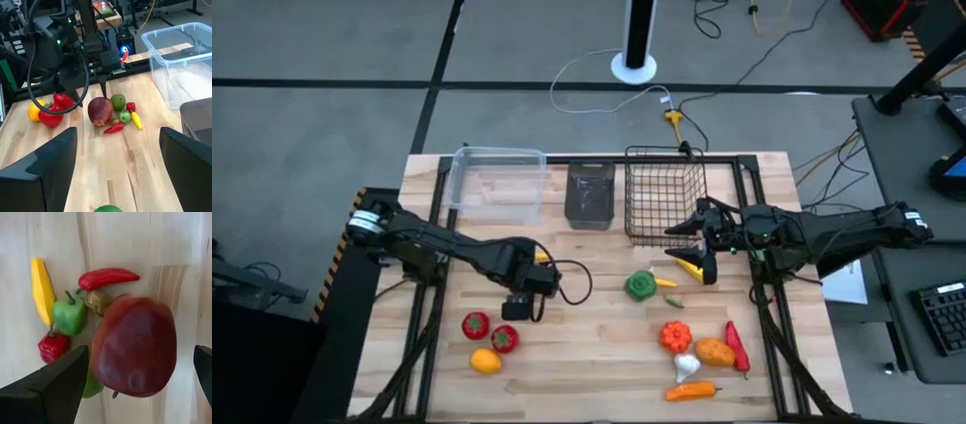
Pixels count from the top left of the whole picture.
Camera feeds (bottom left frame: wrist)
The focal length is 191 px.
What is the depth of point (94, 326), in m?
0.189
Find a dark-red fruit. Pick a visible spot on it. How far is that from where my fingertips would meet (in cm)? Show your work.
Where the fingertips would meet: at (142, 352), depth ≈ 11.0 cm
Dark-red fruit: at (135, 344), depth ≈ 12.7 cm
Forward = object depth - fingertip depth = 12.7 - 11.0 = 1.7 cm
Right of the fingertips ≈ -0.3 cm
Down from the fingertips ≈ -0.2 cm
Total distance = √(forward² + right² + down²) = √(1.7² + (-0.3)² + (-0.2)²) = 1.7 cm
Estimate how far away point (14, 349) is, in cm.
21.5
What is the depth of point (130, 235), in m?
0.160
